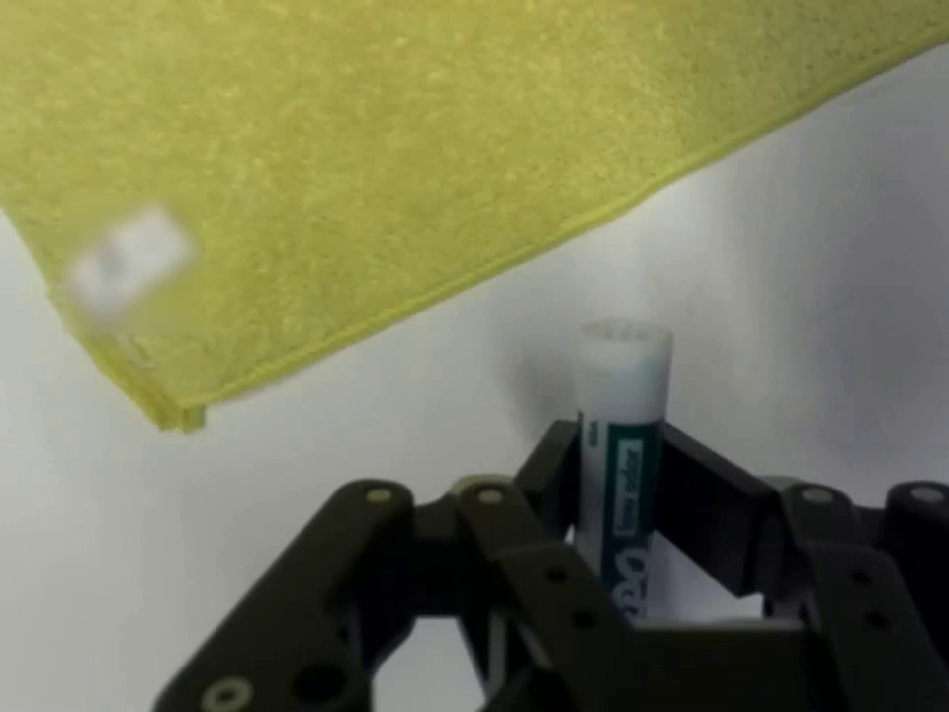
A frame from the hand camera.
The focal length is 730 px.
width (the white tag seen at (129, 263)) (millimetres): 22
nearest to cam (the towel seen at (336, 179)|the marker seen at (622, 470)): marker
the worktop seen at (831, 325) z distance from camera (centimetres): 21
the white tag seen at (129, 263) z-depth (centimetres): 20
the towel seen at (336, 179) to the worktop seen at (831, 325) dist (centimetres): 15
